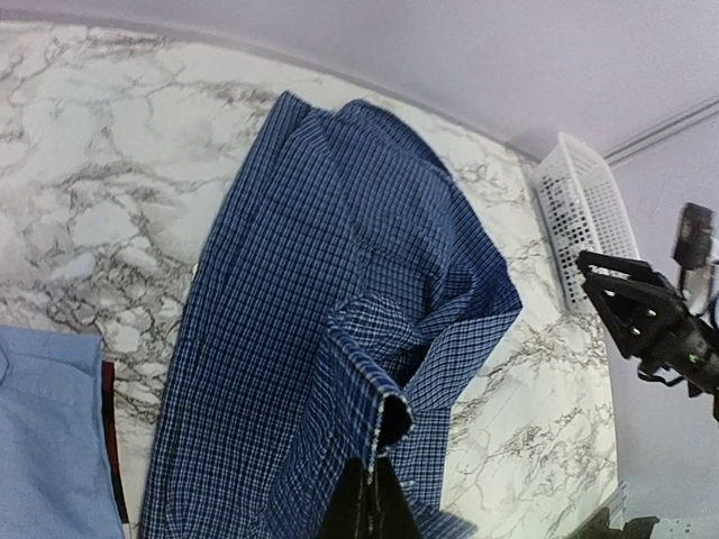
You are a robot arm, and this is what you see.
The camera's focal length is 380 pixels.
What's the camera's distance to point (400, 115)?
roughly 0.507 m
Please compare point (57, 286) and point (387, 262) and say which is nearer to the camera.
point (57, 286)
What margin of depth does point (411, 321) have over point (436, 348)?
roughly 0.067 m
Where along the depth axis is point (310, 247), counting from the camera?
roughly 0.342 m
Give me the range from the camera to point (565, 493).
roughly 0.488 m
